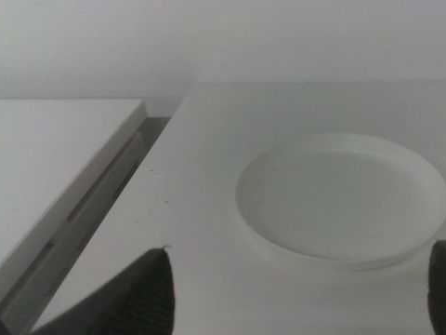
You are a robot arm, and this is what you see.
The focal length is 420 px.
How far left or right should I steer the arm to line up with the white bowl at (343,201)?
4.8 centimeters to the right
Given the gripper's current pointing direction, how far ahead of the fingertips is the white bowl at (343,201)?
approximately 24.6 centimeters
